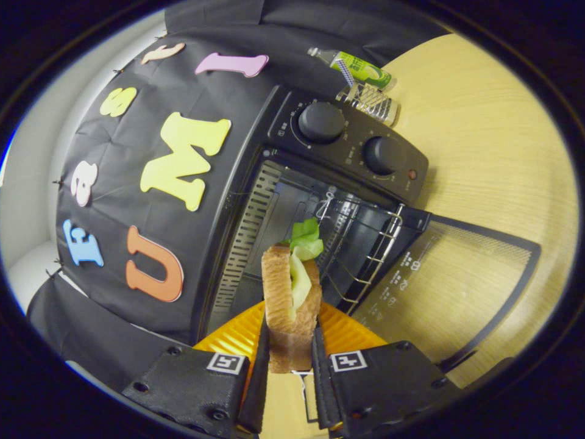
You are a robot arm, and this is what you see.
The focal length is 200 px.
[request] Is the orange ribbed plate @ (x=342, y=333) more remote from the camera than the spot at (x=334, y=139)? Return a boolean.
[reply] False
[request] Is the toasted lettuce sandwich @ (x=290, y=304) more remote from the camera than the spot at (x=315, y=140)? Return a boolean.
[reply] False
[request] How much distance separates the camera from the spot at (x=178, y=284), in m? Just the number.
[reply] 0.63
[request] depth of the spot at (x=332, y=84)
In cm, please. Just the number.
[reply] 56
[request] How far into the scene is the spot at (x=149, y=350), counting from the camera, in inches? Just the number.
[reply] 21
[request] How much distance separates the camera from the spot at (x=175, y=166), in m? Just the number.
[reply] 0.59
